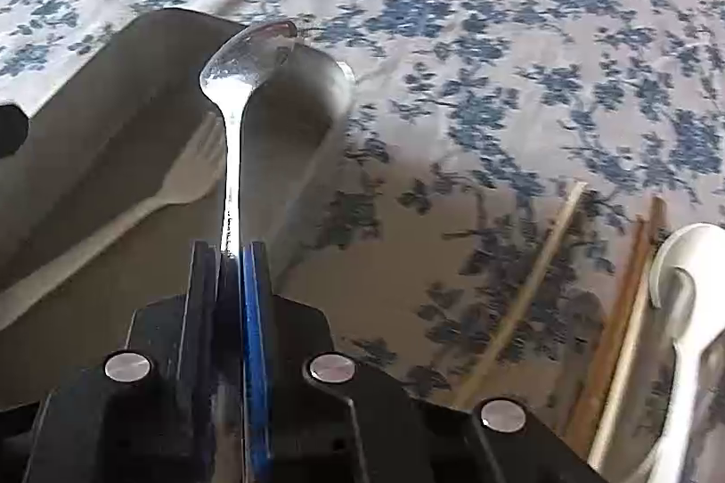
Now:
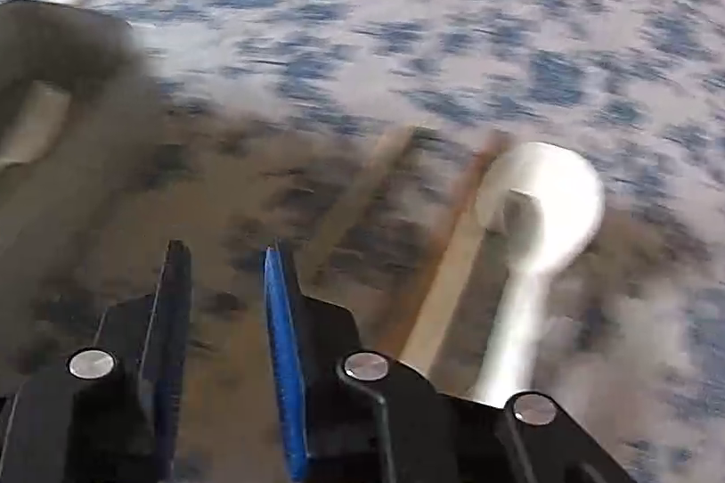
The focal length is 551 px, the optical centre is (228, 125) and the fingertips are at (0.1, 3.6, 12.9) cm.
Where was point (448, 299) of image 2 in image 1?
[618, 373]
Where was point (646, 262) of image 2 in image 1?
out of view
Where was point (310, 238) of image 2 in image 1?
[500, 307]
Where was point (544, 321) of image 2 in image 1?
[694, 396]
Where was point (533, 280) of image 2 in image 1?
[686, 355]
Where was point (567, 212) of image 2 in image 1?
[717, 289]
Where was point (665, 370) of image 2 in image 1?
out of view
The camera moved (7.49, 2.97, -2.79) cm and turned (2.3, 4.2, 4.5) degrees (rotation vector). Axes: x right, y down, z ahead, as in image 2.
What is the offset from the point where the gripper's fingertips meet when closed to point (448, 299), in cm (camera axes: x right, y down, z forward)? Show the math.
In image 1: (618, 373)
Lens distortion: too large to triangulate
Depth by eye ≈ 21.9 cm
Right of the camera ≈ 9.7 cm
Down from the camera ≈ 7.6 cm
From the fingertips = (right, down, depth) - fingertips = (9.7, 7.6, 21.9) - (0.1, 3.6, 12.9) = (9.6, 4.0, 9.0) cm
Would closing now pinch that exact spot? no
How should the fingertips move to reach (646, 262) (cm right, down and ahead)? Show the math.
In image 1: out of view, so can't triangulate
Depth by eye ≈ 22.0 cm
Right of the camera ≈ 21.9 cm
Down from the camera ≈ 7.2 cm
From the fingertips = (right, down, depth) - fingertips = (21.9, 7.2, 22.0) - (0.1, 3.6, 12.9) = (21.8, 3.6, 9.1) cm
Would closing now pinch that exact spot? no
